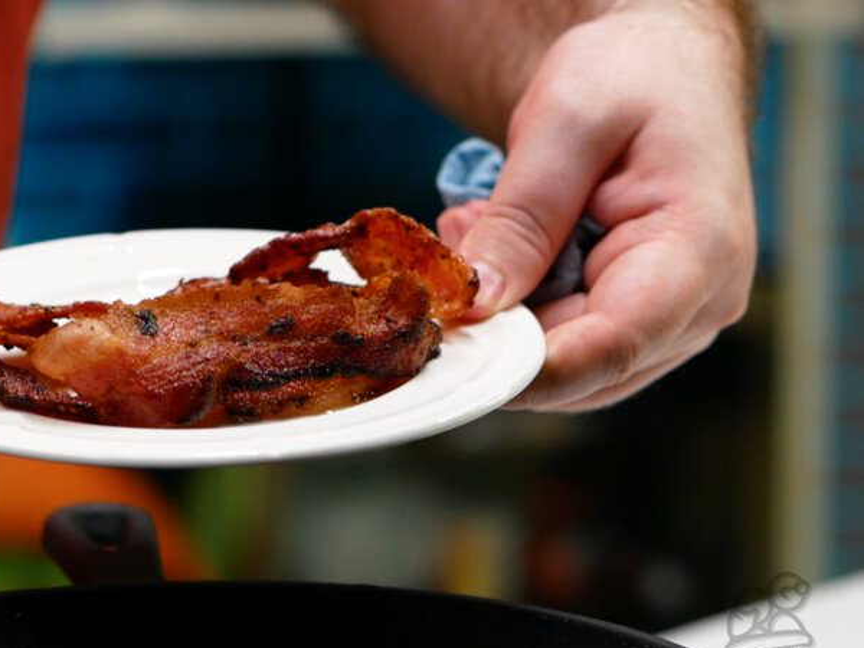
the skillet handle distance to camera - 61.7 centimetres.
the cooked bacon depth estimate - 55.9 centimetres.
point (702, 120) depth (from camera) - 65.8 centimetres.
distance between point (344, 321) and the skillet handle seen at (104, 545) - 10.7 centimetres.
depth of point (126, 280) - 62.3 centimetres.
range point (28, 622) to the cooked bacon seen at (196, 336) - 9.1 centimetres.
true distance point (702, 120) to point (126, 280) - 18.9 centimetres.
